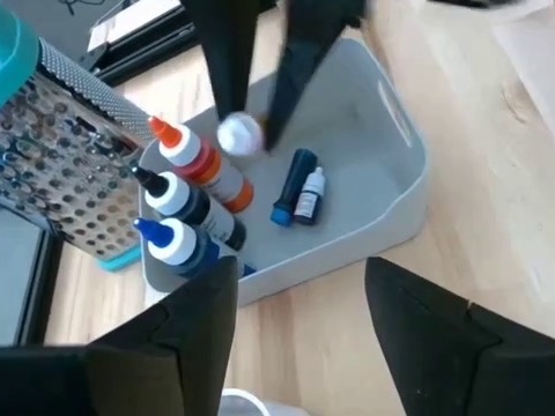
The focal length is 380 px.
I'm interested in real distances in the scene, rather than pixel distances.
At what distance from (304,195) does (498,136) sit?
148mm

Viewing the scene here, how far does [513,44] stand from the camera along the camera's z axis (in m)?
0.30

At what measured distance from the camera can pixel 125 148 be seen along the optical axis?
0.30 meters

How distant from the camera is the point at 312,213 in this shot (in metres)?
0.29

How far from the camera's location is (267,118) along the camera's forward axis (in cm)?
17.3

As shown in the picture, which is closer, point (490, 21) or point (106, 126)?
point (106, 126)

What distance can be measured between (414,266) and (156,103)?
370 mm

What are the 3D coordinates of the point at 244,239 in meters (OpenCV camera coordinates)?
(-0.029, 0.028, 0.323)

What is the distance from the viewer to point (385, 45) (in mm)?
357

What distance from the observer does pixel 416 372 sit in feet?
0.26

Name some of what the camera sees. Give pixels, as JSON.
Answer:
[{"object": "grey bin", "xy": [383, 198]}]

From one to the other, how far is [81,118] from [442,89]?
11.23 inches

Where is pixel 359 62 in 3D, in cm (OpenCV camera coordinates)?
(5.7, -10.2, 26.4)

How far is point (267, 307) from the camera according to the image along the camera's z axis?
0.29 meters

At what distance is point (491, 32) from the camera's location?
315mm

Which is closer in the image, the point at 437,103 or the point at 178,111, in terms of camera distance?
the point at 437,103

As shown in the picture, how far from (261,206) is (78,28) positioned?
320.8 centimetres

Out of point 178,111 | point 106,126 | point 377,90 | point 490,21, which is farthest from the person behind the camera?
point 178,111
